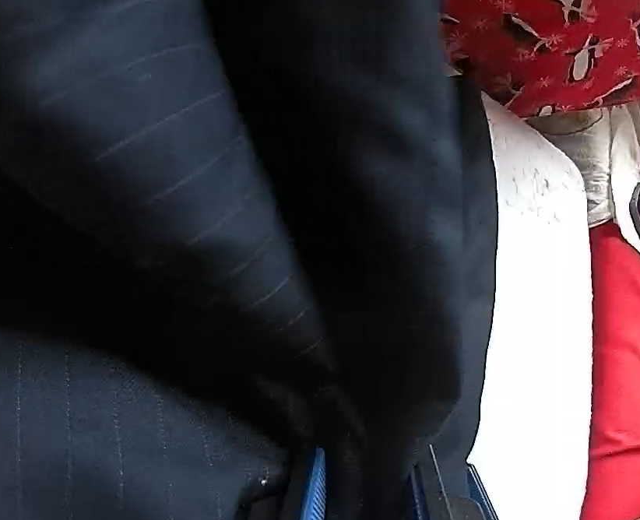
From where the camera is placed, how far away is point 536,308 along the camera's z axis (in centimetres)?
37.0

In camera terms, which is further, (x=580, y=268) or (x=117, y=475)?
(x=580, y=268)

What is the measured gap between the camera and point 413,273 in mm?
96

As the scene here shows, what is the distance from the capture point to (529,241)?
0.389m

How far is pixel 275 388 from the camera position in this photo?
0.116 meters

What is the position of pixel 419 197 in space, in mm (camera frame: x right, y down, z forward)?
(19, -13, 94)

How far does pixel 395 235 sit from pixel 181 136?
4.5cm

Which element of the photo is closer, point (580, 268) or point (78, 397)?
point (78, 397)

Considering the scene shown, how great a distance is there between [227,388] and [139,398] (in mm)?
22

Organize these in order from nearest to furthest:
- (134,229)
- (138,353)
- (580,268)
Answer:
(134,229)
(138,353)
(580,268)

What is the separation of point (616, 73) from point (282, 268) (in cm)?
38.0

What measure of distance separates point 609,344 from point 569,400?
0.147 metres

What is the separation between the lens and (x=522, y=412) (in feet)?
1.087

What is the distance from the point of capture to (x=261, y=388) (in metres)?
0.116

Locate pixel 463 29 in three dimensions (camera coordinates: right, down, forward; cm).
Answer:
(10.1, -17.8, 32.2)

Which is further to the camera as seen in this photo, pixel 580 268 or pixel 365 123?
pixel 580 268

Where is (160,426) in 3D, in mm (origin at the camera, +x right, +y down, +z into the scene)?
(-39, 38, 105)

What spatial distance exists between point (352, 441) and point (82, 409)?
67mm

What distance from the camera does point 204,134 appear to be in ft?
0.265

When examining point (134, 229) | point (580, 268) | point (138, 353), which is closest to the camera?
point (134, 229)

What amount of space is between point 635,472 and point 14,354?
655 millimetres

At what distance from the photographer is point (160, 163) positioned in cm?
7.6

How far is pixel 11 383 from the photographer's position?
0.092 metres
